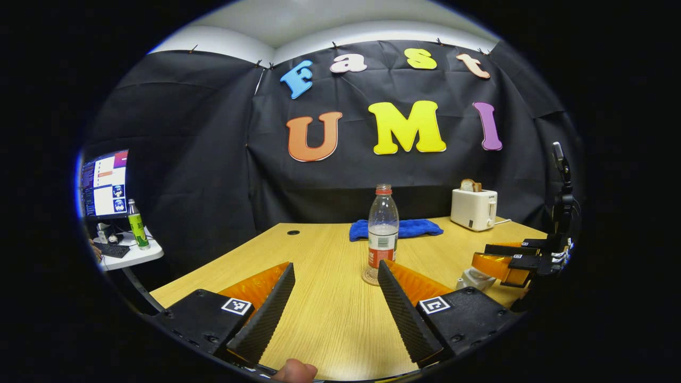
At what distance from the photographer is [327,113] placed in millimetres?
726

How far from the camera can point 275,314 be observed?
3.10 inches

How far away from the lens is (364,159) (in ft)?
2.299

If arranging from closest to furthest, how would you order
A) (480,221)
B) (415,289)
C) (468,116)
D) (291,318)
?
1. (415,289)
2. (291,318)
3. (480,221)
4. (468,116)

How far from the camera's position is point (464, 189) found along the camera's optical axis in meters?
0.540

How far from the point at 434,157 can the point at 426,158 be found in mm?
41

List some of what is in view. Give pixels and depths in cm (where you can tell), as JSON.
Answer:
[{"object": "pale teapot", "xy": [475, 279]}, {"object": "wooden tabletop", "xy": [329, 319], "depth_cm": 18.8}, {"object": "green bottle", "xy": [139, 224]}, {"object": "monitor", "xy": [104, 183]}, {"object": "water bottle", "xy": [383, 228]}, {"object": "side table", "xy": [133, 255]}]

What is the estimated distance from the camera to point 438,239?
448 millimetres

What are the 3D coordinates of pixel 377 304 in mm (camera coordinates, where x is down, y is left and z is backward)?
(199, -61, -219)

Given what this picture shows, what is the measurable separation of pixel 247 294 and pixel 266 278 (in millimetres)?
26

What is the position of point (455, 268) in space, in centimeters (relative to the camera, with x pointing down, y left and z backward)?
(17.9, -25.1, -27.5)

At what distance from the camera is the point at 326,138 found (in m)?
0.734

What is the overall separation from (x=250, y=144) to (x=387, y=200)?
847 mm

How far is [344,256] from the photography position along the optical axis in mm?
422

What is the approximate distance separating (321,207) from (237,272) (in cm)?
50.7

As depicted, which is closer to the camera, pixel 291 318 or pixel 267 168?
pixel 291 318

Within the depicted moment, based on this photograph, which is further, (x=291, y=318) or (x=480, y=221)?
(x=480, y=221)

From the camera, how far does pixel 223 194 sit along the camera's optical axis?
2.283ft
